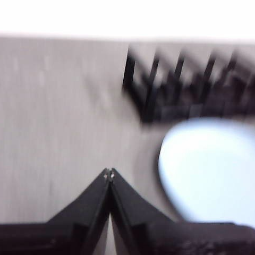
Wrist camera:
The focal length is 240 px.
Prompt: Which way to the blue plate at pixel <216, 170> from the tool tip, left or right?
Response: right

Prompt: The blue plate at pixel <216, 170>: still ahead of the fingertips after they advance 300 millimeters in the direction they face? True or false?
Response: false

